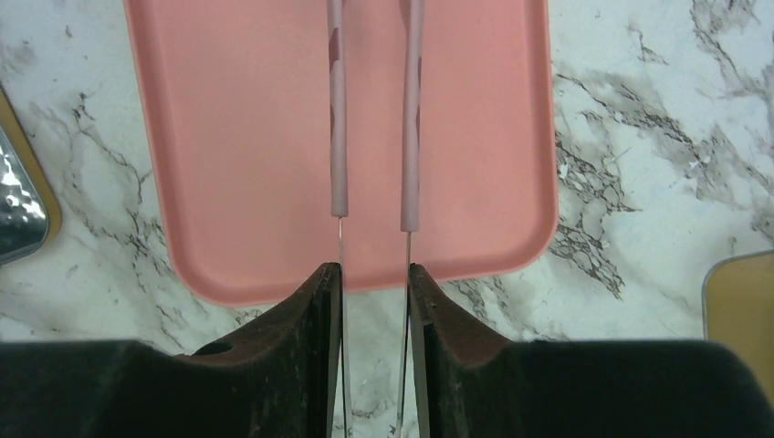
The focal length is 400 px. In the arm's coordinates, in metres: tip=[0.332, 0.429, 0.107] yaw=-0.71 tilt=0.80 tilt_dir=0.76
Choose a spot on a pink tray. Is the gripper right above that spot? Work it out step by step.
Pink tray: at (232, 57)
Spot straight below the gripper: (367, 243)
Gap right in the picture ≈ -0.072 m
Gap up in the picture ≈ 0.105 m
Picture right, in the arm's axes = (cos(yaw), sin(yaw)) = (cos(-0.71), sin(-0.71)) = (0.758, -0.652)
Picture up, in the arm's axes = (-sin(yaw), cos(yaw)) = (0.652, 0.758)
Move = gap right · picture right + gap up · picture up = -0.072 · (0.758, -0.652) + 0.105 · (0.652, 0.758) = (0.014, 0.127) m
Goal = tip + move = (0.332, 0.429) + (0.014, 0.127) = (0.346, 0.556) m
Length of the move = √(0.014² + 0.127²) = 0.128 m
Lined up (within 0.02 m)? 0.128 ≥ 0.02, so no
